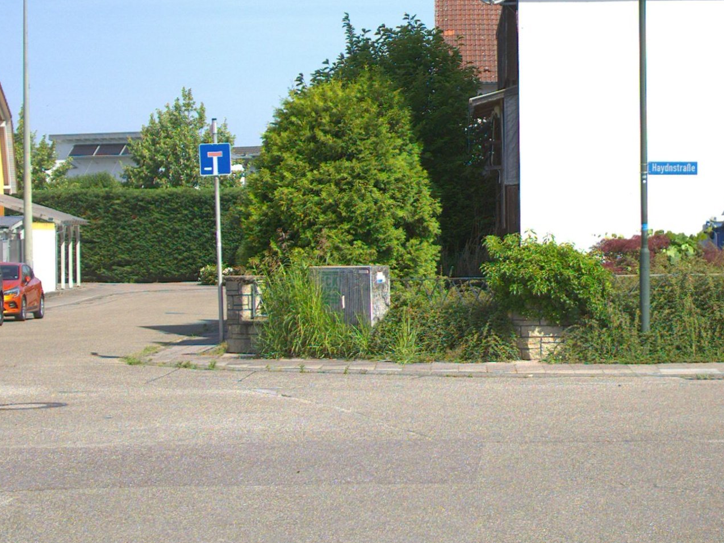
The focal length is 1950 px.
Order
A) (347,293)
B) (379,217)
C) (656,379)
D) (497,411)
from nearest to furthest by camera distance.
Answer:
1. (497,411)
2. (656,379)
3. (347,293)
4. (379,217)

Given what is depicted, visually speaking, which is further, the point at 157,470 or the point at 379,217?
the point at 379,217

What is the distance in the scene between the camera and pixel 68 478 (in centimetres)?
1204

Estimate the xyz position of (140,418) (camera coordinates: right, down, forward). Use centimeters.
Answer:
(-181, 119, 1595)

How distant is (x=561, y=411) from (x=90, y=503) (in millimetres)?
6081

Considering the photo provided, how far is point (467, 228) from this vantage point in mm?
34204

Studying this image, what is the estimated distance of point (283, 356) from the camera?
24056mm

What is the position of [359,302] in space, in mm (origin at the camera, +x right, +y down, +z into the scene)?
(-38, 375, 23624)

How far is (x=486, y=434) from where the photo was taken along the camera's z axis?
1426 cm

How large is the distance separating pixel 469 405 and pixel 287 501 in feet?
21.3

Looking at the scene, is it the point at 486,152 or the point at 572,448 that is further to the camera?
the point at 486,152

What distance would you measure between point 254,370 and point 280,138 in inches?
331

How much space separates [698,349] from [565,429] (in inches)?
288

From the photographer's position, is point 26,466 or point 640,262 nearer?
point 26,466

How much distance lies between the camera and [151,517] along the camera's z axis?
1041 centimetres

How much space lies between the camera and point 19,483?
11.9 m

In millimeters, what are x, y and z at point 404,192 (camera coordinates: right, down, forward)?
(639, -1174, 29236)

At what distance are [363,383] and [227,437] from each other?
18.3 feet

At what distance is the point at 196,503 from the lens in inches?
428

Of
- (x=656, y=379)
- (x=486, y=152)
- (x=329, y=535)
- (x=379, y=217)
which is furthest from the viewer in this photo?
(x=486, y=152)

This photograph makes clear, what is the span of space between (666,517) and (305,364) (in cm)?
1284

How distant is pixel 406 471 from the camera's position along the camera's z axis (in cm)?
1204

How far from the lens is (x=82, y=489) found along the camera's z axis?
11.6 metres
